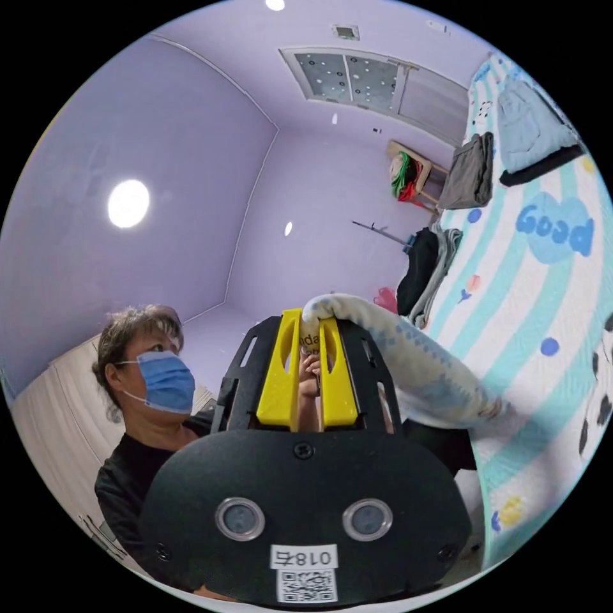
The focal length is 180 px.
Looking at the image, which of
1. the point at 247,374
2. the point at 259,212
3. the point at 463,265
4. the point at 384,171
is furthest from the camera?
the point at 259,212

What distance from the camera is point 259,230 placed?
8.132 ft

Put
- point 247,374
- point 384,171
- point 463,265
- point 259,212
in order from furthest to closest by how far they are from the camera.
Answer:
point 259,212
point 384,171
point 463,265
point 247,374

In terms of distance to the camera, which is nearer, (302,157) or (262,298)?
(302,157)

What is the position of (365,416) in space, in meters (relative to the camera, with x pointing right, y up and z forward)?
(0.021, -0.039, 0.059)

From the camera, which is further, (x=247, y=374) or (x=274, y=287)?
(x=274, y=287)

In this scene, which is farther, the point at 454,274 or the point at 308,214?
the point at 308,214

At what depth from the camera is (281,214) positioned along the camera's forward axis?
2.302m

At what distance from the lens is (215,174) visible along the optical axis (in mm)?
1561

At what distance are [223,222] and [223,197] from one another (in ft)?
1.180

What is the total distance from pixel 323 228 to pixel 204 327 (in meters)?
2.317

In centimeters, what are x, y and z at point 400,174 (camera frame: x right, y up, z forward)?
(96.8, 146.9, 144.6)

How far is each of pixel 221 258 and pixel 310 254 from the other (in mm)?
1380

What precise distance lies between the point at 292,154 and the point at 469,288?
2701 mm

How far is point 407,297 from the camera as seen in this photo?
0.595m

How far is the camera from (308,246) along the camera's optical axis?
7.800 feet

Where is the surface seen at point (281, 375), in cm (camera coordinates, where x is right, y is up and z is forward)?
(-1.2, -2.7, 7.5)

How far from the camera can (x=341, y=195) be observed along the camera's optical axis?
1.990 metres

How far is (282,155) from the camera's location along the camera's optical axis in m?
1.947

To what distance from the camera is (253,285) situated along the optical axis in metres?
2.866

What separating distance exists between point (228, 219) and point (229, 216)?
5.8cm

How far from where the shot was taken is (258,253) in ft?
8.593

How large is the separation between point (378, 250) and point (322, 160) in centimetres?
141.0
